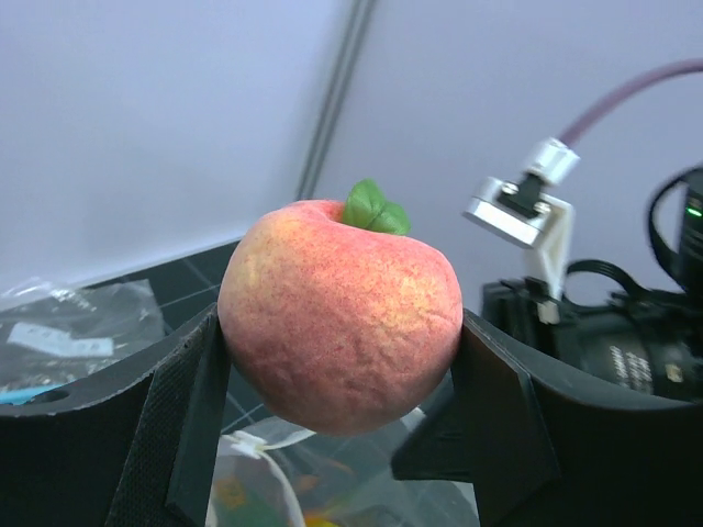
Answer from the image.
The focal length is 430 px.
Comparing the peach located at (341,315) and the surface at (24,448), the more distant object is the peach located at (341,315).
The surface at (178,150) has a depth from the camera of 0.63 meters.
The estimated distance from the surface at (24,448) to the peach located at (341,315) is 0.07 meters.
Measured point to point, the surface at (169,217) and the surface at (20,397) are 0.33 meters apart.
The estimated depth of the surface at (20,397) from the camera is 0.45 meters.
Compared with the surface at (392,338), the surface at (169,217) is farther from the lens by 0.58 meters.
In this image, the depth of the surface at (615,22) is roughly 0.53 meters.
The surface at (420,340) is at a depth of 0.11 meters.
